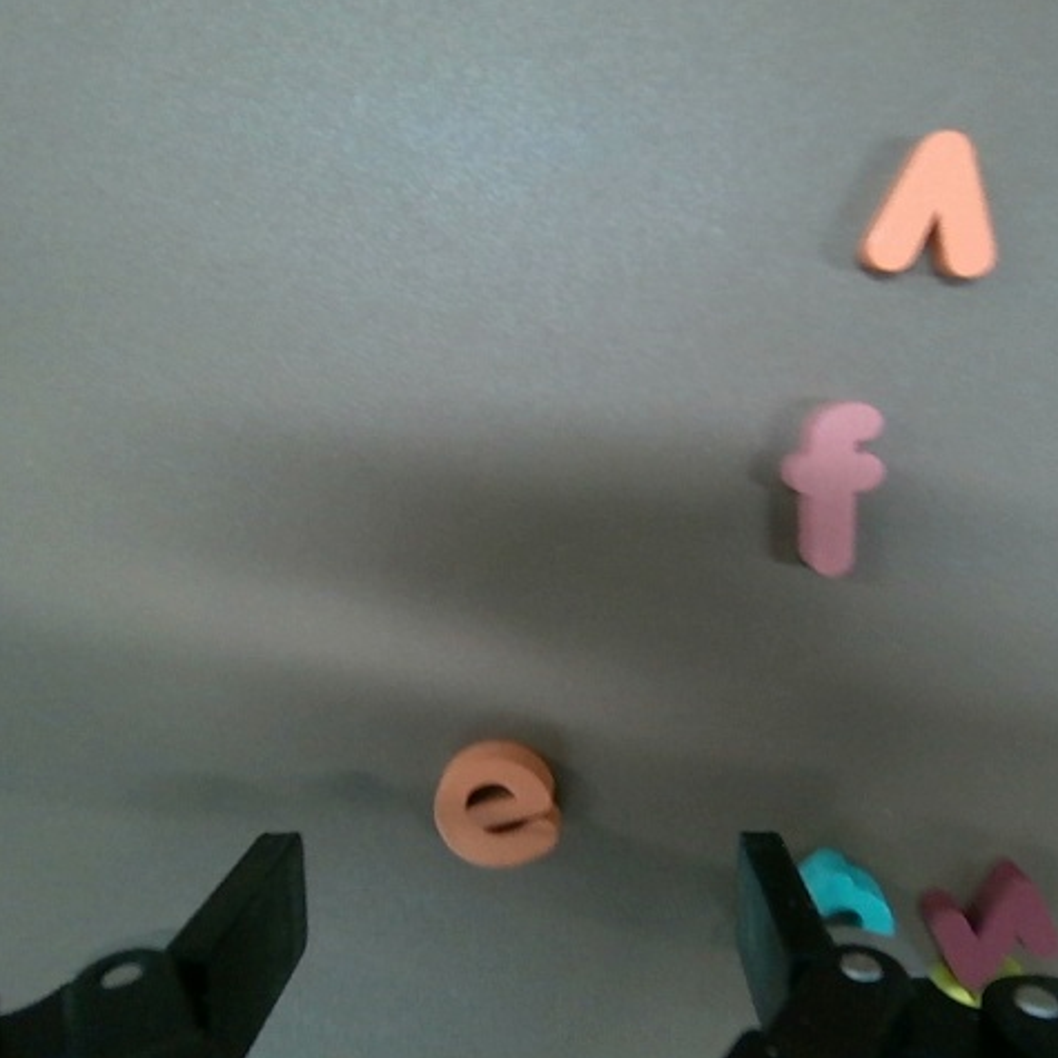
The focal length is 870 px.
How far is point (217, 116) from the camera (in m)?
0.153
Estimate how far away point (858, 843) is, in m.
0.188
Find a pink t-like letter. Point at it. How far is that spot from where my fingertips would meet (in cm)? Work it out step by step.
Where the fingertips would meet: pixel (520, 861), depth ≈ 16.4 cm
Pink t-like letter: pixel (827, 471), depth ≈ 16.2 cm
Ahead = object depth - fingertip depth = 16.2 - 16.4 = -0.2 cm
Right of the fingertips ≈ 5.8 cm
Down from the fingertips ≈ -7.4 cm
Total distance = √(ahead² + right² + down²) = √((-0.2)² + 5.8² + (-7.4)²) = 9.4 cm
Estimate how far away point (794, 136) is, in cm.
15.4
